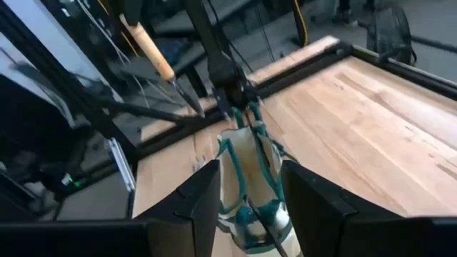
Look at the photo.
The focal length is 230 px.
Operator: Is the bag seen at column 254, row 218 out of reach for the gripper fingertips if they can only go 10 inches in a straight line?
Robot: no
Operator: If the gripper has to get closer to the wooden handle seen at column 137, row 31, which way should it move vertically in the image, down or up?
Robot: up
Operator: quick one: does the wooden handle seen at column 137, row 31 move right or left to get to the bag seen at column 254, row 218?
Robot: right
